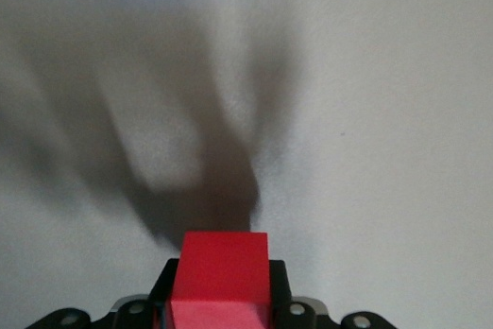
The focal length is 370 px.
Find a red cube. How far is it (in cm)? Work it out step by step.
Location: (221, 291)
Edges: (172, 294), (269, 294)
Apparent span = 269 - 172 = 97 px
Physical span: about 3.3 cm
Distance from the camera = focal length * physical span / apparent span = 370 * 3.3 / 97 = 12.6 cm
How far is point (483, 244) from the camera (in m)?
0.218
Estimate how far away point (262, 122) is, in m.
0.150
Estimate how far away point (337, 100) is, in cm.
15.0
